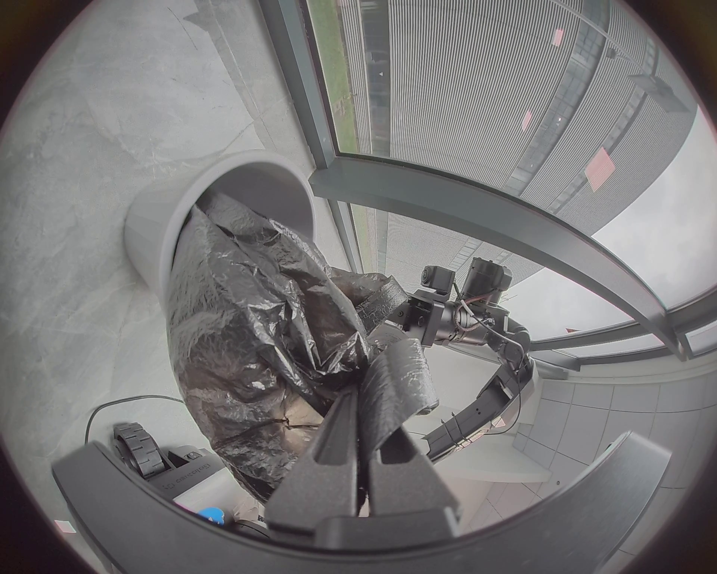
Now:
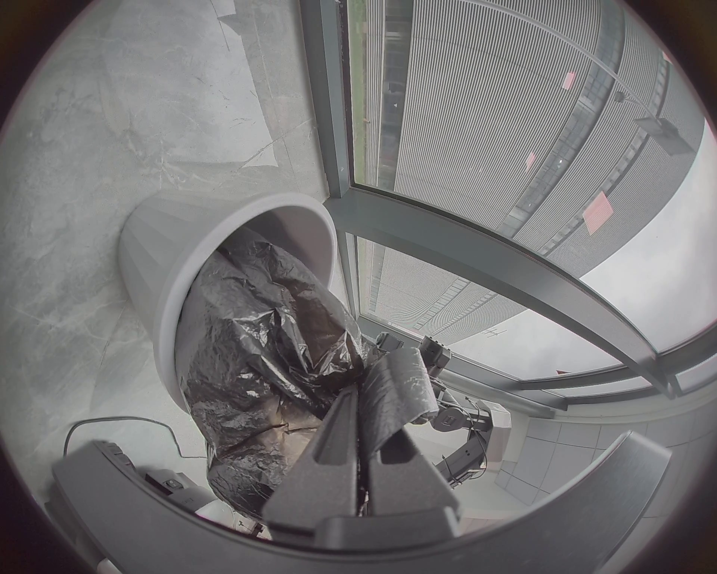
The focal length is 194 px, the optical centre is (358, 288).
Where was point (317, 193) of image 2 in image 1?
[303, 166]
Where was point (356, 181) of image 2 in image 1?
[342, 149]
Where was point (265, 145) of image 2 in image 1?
[245, 127]
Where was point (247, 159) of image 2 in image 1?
[229, 142]
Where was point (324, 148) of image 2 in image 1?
[303, 122]
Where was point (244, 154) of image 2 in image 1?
[226, 138]
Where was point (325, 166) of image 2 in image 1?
[308, 140]
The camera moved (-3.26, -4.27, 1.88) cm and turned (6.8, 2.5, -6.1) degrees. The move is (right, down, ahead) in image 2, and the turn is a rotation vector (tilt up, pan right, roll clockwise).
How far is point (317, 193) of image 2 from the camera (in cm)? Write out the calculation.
In image 1: (303, 166)
Lens distortion: too large to triangulate
Depth by eye ≈ 54.8 cm
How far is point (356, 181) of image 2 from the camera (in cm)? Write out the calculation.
In image 1: (342, 149)
Lens distortion: too large to triangulate
Depth by eye ≈ 61.2 cm
